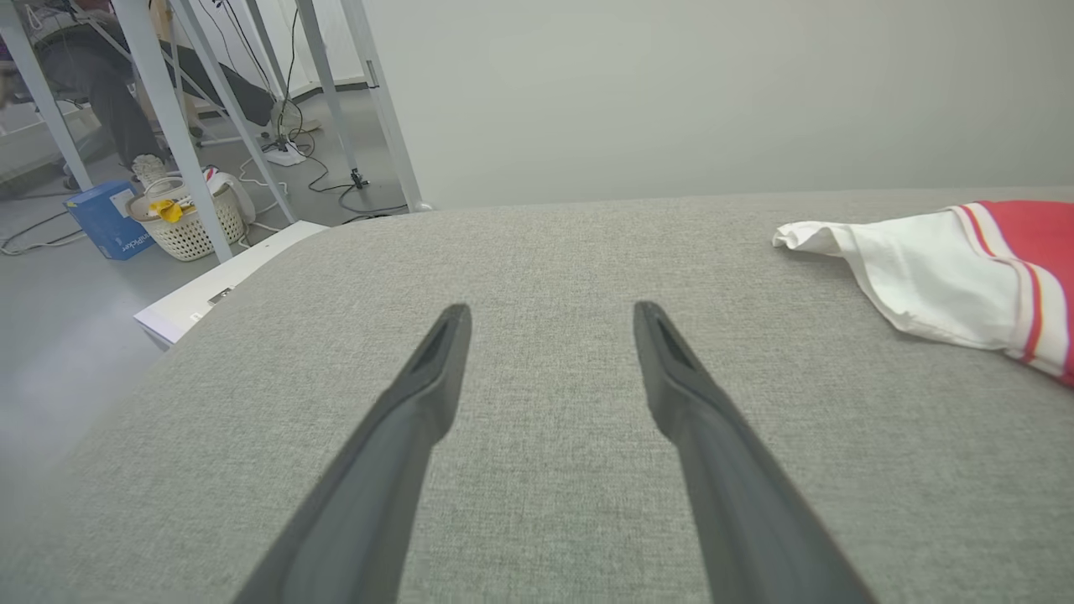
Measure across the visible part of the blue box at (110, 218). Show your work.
Physical size ≈ 21.5 cm
Opposite edges: (95, 186), (130, 257)
Size in the image = √((130 - 95)² + (257 - 186)²) = 79 px
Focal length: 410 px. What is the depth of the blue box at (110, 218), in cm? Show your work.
Distance from the camera = focal length · physical size / size in the image = 410 · 21.5 / 79 = 111.6 cm
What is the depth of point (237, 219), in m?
1.137
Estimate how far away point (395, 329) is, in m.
0.234
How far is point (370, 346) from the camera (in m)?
0.226
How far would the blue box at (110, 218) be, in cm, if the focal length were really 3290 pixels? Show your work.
Distance from the camera = focal length · physical size / size in the image = 3290 · 21.5 / 79 = 895.4 cm
